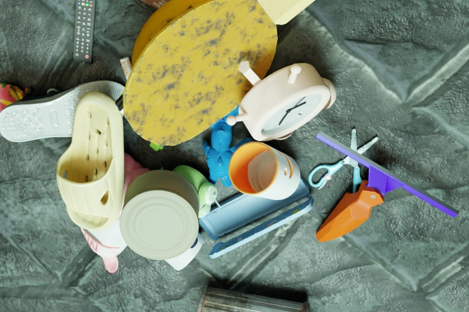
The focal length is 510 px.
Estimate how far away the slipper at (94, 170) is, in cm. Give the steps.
Edges: (90, 91), (90, 230)
True size across the view ≈ 22.7 cm
Size in the image = 230 − 91 = 139 px
Distance = focal length × true size ÷ size in the image = 510 × 22.7 ÷ 139 = 83.3 cm
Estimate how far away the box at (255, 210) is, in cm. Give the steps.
Edges: (208, 235), (307, 185)
True size across the view ≈ 19.3 cm
Size in the image = √((307 − 208)² + (235 − 185)²) = 111 px
Distance = focal length × true size ÷ size in the image = 510 × 19.3 ÷ 111 = 88.7 cm
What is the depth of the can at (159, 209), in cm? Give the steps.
Edges: (159, 169), (159, 259)
True size across the view ≈ 14.6 cm
Size in the image = 259 − 169 = 90 px
Distance = focal length × true size ÷ size in the image = 510 × 14.6 ÷ 90 = 82.7 cm
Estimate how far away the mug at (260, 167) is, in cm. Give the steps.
Edges: (228, 171), (300, 171)
True size across the view ≈ 11.4 cm
Size in the image = 300 − 228 = 72 px
Distance = focal length × true size ÷ size in the image = 510 × 11.4 ÷ 72 = 80.8 cm
